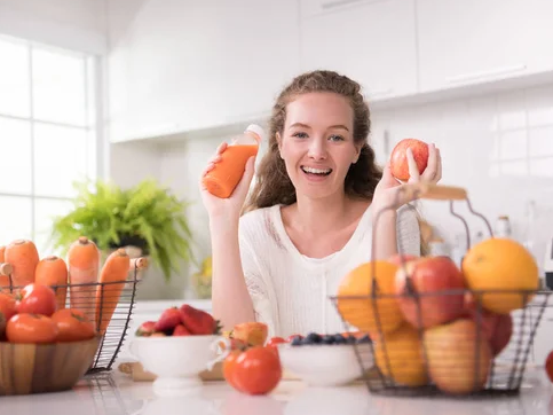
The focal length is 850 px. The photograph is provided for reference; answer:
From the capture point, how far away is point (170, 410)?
41.7 inches

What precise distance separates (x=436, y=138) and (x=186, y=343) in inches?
114

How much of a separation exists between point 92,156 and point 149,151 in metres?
0.34

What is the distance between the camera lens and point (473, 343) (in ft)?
3.22

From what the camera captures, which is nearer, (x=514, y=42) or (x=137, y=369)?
(x=137, y=369)

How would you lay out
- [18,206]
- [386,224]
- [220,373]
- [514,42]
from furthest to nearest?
[18,206]
[514,42]
[386,224]
[220,373]

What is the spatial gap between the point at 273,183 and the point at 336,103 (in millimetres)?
379

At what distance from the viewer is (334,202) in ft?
7.90

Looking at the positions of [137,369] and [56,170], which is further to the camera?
[56,170]

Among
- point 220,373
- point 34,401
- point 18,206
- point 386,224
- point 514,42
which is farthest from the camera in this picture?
point 18,206

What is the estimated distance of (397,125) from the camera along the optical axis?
405 centimetres

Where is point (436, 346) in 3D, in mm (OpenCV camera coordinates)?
(188, 163, 997)

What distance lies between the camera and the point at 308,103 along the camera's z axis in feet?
7.57

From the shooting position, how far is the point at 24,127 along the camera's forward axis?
14.8 feet

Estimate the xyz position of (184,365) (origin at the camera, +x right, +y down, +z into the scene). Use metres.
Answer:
(-0.13, 0.23, 1.24)

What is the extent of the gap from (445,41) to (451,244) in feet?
2.99

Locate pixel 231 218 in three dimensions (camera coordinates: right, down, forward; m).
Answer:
(-0.11, 0.03, 2.13)

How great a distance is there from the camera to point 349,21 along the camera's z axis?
3.84 m

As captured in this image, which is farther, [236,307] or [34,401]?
[236,307]

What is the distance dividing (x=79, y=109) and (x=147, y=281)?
1.05 metres

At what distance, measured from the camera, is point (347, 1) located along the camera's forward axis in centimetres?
385

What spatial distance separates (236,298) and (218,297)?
0.15 ft

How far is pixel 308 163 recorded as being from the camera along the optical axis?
2252 millimetres
